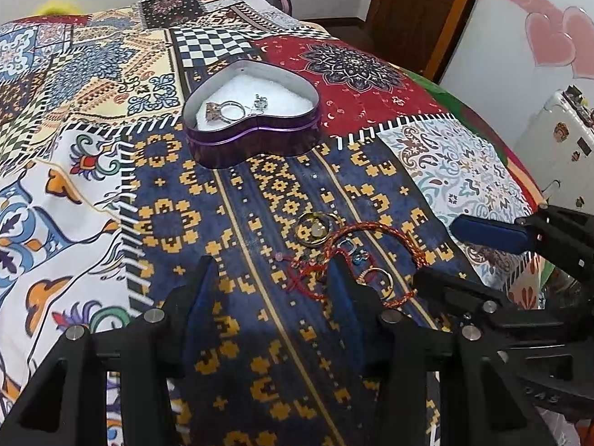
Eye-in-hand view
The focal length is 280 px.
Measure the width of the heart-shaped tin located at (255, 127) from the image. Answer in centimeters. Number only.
9.7
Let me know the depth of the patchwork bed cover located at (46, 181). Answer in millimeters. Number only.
145
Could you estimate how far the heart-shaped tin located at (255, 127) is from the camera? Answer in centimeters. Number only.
18.0
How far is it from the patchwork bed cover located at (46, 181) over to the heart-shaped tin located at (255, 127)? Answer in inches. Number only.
6.0
